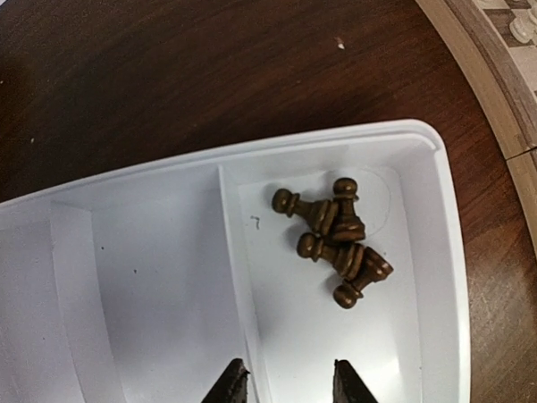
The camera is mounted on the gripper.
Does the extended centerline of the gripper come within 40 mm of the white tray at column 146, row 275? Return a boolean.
false
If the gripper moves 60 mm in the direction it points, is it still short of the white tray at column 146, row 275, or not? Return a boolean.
false
